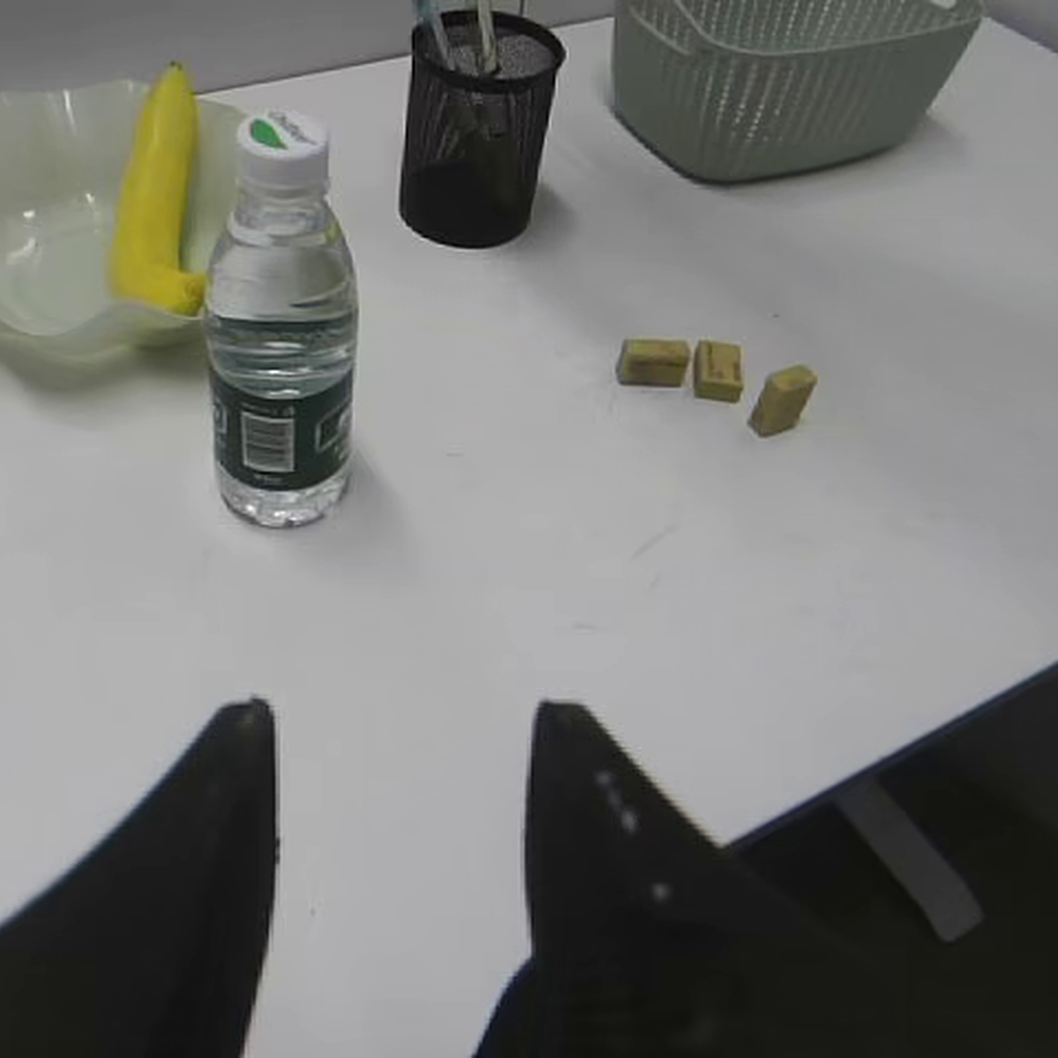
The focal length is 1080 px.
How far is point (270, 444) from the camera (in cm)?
42.6
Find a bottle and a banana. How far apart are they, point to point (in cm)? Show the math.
Bottle: at (281, 292), depth ≈ 38.2 cm
Banana: at (144, 263), depth ≈ 52.6 cm
Gap in the image plane ≈ 8.8 cm
Depth gap = 52.6 - 38.2 = 14.4 cm
Total distance = √(gap in the image plane² + depth gap²) = √(8.8² + 14.4²) = 16.9 cm
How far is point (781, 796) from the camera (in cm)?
39.5
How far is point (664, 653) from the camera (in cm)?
43.5
